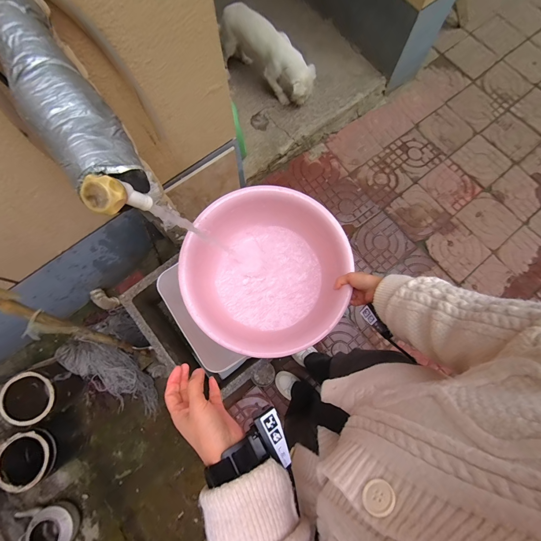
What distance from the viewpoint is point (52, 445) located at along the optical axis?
0.983 meters

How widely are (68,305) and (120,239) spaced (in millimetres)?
395

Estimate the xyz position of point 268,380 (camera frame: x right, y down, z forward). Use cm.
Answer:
(-0.7, 48.0, 125.1)

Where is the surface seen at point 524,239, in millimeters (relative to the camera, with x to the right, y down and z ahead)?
(1251, -153, 1414)

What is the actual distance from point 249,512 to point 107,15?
78.1cm

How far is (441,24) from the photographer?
162.2cm

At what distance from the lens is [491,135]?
63.67 inches

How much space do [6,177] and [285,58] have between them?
1.132 m

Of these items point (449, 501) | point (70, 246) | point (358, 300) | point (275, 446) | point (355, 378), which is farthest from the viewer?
point (70, 246)

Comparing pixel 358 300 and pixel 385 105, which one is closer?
pixel 358 300

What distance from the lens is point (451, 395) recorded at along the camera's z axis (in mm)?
246

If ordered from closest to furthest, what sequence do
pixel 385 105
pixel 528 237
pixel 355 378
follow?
pixel 355 378
pixel 528 237
pixel 385 105

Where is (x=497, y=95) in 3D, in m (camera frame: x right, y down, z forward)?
(1.333, -1.028, 1.682)

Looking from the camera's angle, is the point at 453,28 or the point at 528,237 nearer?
the point at 528,237

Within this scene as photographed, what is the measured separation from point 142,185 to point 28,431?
1.095 metres

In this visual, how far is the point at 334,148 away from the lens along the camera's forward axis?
1.517 m

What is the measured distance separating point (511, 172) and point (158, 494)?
226.8cm

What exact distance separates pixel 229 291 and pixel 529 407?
605 millimetres

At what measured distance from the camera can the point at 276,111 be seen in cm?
145.0

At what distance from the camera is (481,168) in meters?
1.536

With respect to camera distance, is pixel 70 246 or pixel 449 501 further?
pixel 70 246

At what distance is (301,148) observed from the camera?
146.0cm

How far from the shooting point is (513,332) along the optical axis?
29.2 cm
